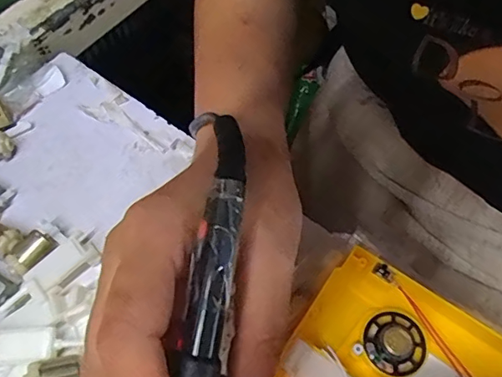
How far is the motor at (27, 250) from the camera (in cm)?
29.3
